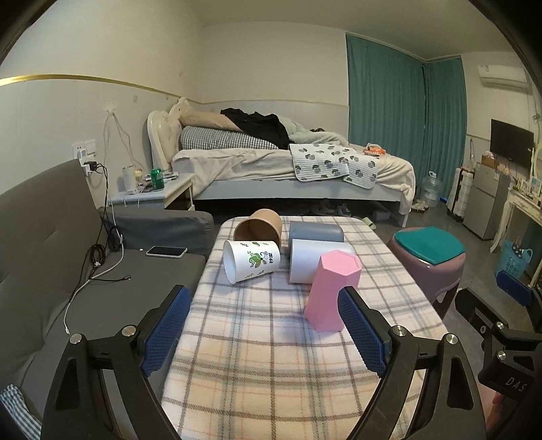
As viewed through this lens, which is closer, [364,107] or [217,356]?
[217,356]

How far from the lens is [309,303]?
0.261 m

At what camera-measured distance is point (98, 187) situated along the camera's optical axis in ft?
2.702

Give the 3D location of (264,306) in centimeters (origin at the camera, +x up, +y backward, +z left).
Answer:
(-10.9, -29.2, -0.2)

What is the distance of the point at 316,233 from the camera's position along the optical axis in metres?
0.361

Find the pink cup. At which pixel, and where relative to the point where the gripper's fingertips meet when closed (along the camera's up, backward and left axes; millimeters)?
[331,291], offset (-33, -90, -78)

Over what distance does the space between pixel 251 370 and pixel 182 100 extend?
2.246m

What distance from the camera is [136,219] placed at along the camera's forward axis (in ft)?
2.436

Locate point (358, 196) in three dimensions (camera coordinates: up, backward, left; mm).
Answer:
(278, -1473, -738)

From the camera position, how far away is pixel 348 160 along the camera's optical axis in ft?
4.483

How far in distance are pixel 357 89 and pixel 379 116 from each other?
529 millimetres

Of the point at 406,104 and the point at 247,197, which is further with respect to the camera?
the point at 406,104

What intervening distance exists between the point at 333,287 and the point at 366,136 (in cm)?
320.5

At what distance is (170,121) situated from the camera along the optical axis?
1.408 m

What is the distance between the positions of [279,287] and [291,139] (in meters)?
1.721

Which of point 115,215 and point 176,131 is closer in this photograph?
point 115,215

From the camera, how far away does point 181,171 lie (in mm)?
1411

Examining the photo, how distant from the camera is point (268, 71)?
7.258 ft
